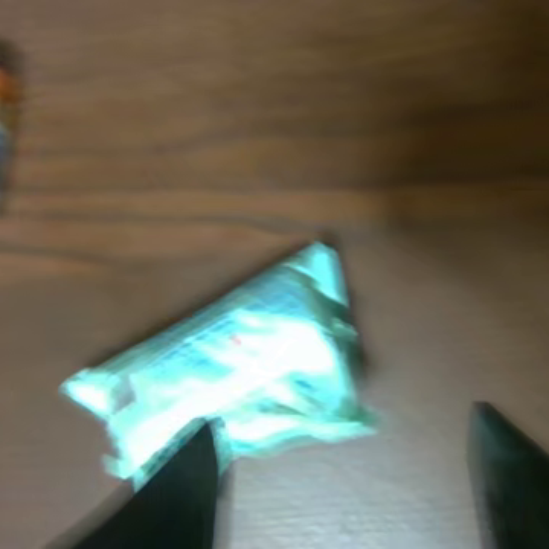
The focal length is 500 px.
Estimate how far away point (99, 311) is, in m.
0.230
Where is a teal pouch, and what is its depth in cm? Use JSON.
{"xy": [249, 366], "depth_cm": 19.3}
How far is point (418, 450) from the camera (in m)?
0.214
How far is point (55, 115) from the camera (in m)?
0.236
